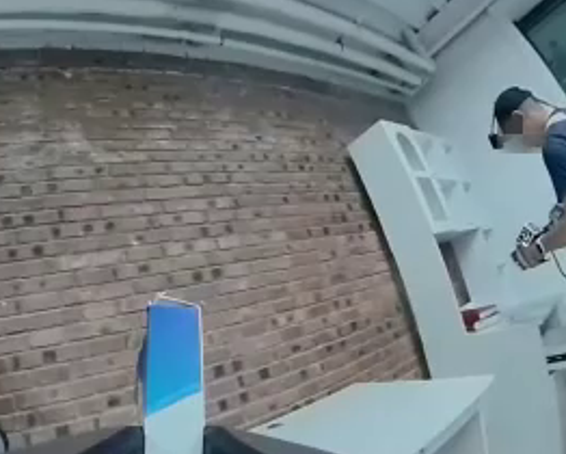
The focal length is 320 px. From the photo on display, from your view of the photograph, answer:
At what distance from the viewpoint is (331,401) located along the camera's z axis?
118.7 centimetres

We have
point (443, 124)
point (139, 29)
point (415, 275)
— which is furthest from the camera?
point (443, 124)

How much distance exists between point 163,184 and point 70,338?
69.5 cm

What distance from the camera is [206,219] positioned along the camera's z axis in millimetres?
1295

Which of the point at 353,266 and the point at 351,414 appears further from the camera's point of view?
the point at 353,266

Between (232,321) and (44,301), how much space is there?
2.203ft

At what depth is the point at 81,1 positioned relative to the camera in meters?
1.094

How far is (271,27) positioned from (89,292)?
5.442ft

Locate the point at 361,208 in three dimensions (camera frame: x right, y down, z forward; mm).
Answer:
(448, -106, 1937)

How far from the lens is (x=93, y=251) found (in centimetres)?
96.8

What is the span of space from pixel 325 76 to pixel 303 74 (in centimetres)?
19.5

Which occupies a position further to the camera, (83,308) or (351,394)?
(351,394)

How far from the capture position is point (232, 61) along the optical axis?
1893 millimetres

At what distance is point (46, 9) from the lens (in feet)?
3.337

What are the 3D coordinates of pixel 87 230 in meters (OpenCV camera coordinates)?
(-0.662, -0.003, 0.985)

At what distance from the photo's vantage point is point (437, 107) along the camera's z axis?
276.4cm

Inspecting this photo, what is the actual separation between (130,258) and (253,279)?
0.501m

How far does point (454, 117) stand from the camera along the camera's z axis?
2.658m

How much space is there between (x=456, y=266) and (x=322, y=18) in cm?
174.5

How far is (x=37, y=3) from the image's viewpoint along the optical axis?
3.210 feet

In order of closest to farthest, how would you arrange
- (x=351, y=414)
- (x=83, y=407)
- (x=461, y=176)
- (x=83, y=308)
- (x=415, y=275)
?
1. (x=83, y=407)
2. (x=83, y=308)
3. (x=351, y=414)
4. (x=415, y=275)
5. (x=461, y=176)

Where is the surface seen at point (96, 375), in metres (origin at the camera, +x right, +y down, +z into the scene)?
(-0.551, 0.454, 0.813)

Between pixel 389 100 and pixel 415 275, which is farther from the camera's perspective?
pixel 389 100
